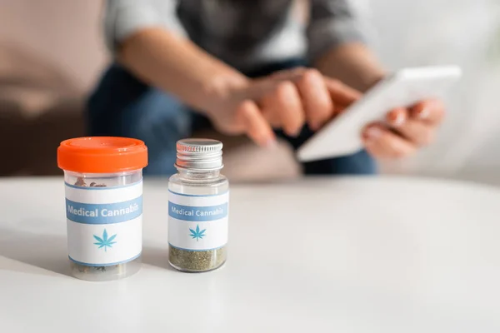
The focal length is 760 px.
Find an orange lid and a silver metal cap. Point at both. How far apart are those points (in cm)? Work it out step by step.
Orange lid: at (102, 155), depth ≈ 42.1 cm
Silver metal cap: at (199, 154), depth ≈ 44.2 cm
Difference across the image ≈ 5.3 cm
Depth difference = 44.2 - 42.1 = 2.1 cm
Straight-line distance = √(difference across the image² + depth difference²) = √(5.3² + 2.1²) = 5.7 cm
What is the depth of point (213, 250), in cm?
46.0
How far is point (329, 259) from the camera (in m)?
0.500
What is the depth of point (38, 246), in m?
0.496
